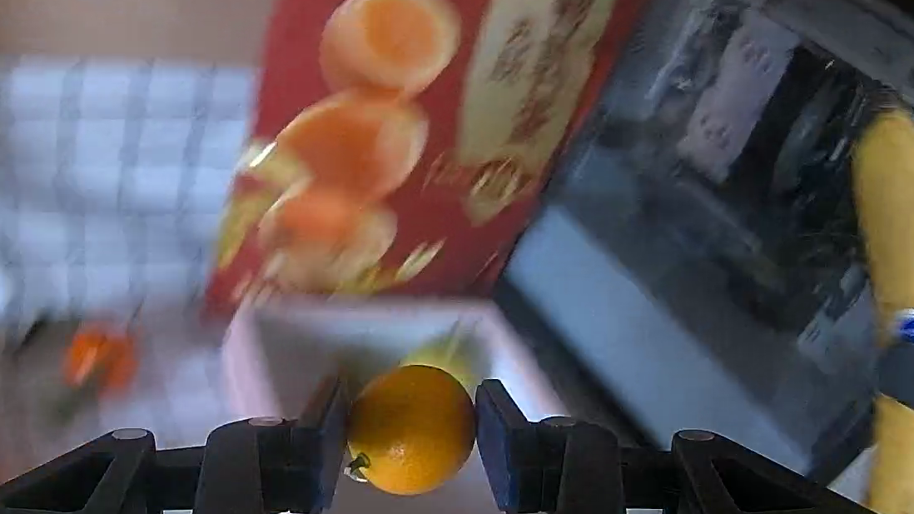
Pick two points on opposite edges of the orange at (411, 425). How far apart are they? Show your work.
True span ≈ 3.0 cm
Edges: (411, 364), (411, 496)
Span in pixels = 496 - 364 = 132 px
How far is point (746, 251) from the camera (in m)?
0.41
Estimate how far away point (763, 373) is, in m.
0.38
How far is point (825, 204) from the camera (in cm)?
35.3
